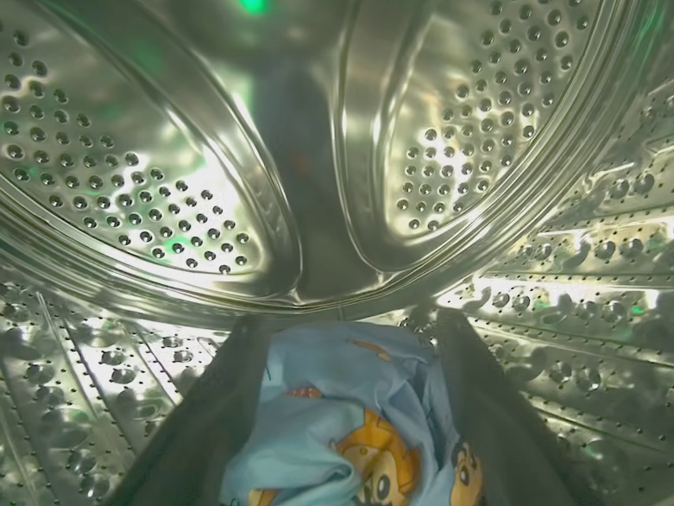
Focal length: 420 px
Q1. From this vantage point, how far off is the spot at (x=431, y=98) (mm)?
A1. Maybe 304 mm.

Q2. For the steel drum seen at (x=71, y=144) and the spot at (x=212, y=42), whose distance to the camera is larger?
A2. I'd go with the steel drum seen at (x=71, y=144).

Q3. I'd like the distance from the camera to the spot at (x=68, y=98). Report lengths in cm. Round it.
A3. It's 30 cm away.

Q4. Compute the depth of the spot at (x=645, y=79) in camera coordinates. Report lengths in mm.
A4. The depth is 264 mm.

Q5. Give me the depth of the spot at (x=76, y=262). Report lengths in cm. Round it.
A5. It's roughly 36 cm from the lens.

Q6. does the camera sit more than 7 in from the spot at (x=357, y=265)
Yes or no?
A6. yes

